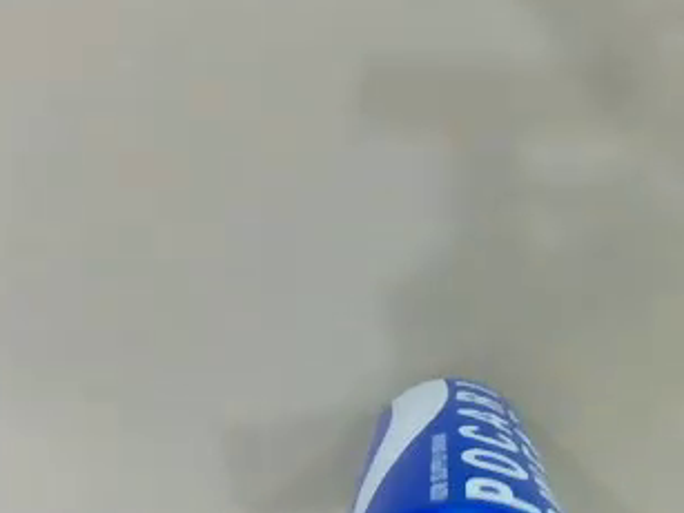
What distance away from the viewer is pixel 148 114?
256 mm

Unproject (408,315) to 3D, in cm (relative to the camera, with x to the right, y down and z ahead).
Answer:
(2.1, 1.8, 25.1)

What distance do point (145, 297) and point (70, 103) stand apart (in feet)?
0.230

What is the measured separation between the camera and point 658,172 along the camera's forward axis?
0.787ft

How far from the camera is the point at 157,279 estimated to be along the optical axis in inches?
10.19

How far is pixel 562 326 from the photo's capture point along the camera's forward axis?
0.246 meters

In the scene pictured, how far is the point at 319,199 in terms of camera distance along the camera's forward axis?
252 mm

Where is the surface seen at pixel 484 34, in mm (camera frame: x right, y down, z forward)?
(43, -70, 244)

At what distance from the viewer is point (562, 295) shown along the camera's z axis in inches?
9.66

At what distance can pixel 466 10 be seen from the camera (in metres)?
0.244

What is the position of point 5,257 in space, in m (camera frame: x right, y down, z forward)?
(-0.116, -0.002, 0.265)

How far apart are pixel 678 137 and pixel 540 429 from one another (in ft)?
0.338

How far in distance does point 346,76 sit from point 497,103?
0.047 metres

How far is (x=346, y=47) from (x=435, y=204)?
5.6 cm

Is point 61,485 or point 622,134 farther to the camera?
point 61,485

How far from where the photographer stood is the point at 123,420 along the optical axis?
0.263 m

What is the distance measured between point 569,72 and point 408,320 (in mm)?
92

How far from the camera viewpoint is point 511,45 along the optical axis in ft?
0.797

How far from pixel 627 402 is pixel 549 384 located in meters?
0.026
